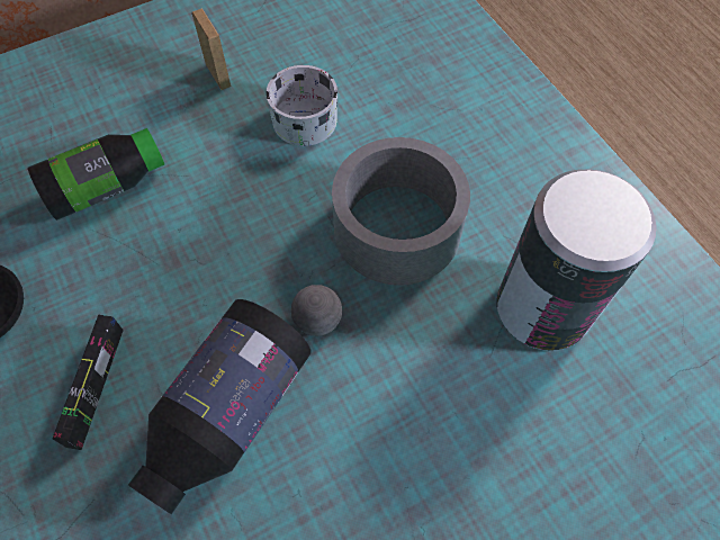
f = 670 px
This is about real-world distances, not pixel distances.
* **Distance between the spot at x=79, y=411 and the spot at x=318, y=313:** 15.9 cm
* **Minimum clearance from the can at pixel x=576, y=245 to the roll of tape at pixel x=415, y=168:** 3.9 cm
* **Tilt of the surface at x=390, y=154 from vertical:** 1 degree
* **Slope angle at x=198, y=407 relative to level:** 4 degrees
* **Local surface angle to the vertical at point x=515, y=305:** 0 degrees
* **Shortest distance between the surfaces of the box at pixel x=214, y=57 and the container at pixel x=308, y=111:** 4.5 cm
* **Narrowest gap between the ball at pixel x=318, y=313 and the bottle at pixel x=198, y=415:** 1.3 cm
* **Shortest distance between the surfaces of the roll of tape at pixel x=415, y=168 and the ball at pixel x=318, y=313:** 3.0 cm
